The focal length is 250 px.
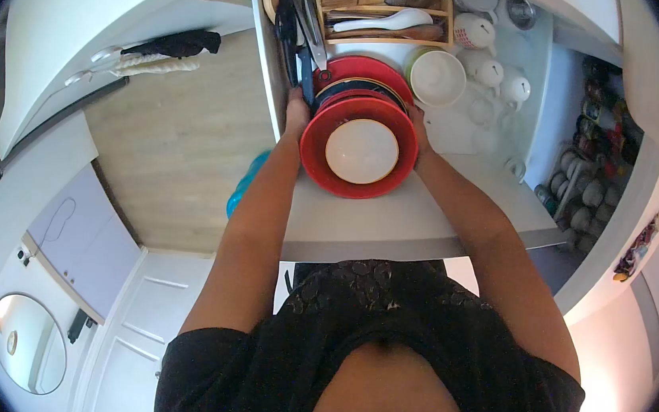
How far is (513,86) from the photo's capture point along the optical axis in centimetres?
35.2

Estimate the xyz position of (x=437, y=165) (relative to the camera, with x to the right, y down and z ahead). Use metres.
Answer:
(0.180, -0.067, 0.375)

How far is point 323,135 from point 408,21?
27.9 cm

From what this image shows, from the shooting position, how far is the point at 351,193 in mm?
430

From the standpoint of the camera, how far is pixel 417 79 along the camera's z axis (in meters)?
0.477

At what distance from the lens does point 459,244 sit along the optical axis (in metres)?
0.331

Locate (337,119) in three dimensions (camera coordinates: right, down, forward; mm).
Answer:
(12, -135, 367)

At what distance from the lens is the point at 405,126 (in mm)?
357

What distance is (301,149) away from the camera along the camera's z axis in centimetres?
38.9

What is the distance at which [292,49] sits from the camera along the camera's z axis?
36.5cm

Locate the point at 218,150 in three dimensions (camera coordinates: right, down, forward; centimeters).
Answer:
(-56.7, -28.1, 113.5)

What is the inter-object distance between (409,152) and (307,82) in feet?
0.718

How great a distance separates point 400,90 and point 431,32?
0.143 metres

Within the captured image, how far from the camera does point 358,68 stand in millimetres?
399

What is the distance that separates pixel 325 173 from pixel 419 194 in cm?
17.2

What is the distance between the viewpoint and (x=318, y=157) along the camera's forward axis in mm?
405

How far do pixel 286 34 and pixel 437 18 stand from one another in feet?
0.932
